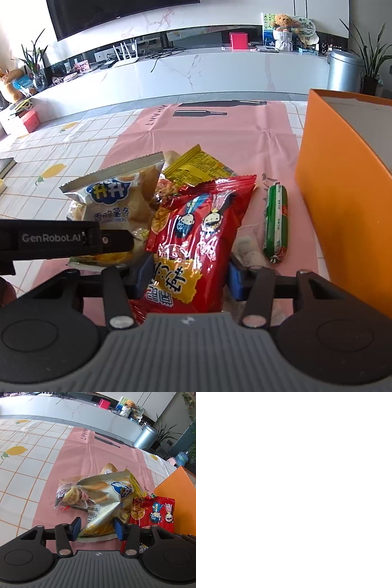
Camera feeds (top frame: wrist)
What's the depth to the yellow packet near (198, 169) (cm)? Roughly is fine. 24 centimeters
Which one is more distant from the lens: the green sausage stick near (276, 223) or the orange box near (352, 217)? the green sausage stick
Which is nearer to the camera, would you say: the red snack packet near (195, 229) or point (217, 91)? the red snack packet near (195, 229)
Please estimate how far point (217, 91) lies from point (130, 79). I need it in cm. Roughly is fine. 65 centimeters
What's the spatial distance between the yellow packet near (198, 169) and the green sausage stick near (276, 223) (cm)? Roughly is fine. 10 centimeters
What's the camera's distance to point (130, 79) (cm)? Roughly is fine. 147 centimeters
